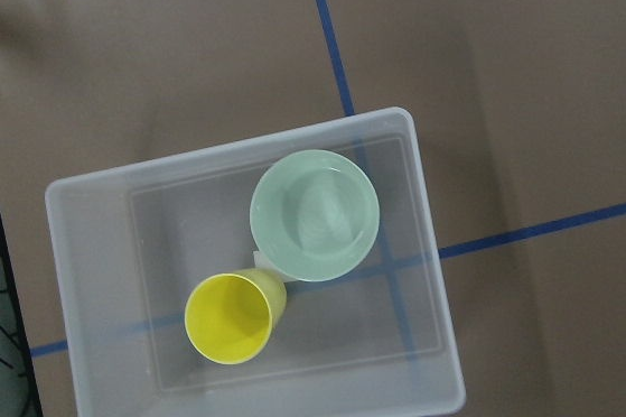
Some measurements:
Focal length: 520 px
Measured from the camera's view, what's the offset of the yellow cup at (235, 309) from the mint-green bowl at (315, 203) in left/right, up/down and forward/back? Report lengths in cm. Round it. Positive means right and up and forward. -> [-8, -10, -1]
Based on the photo, is the mint-green bowl at (315, 203) too wide to grip with fingers that open to 20cm? Yes or no? -> no
